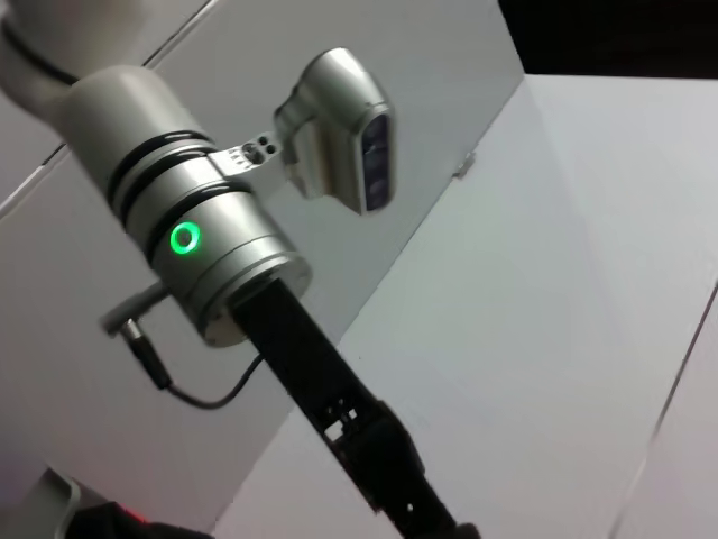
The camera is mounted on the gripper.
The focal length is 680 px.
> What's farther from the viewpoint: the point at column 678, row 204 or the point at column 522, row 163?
the point at column 522, row 163
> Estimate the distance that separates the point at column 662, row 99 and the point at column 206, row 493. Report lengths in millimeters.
about 712 mm
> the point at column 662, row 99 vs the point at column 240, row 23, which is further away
the point at column 662, row 99
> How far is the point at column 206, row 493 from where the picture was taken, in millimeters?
about 712 mm
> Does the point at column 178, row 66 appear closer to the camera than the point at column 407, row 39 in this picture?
yes
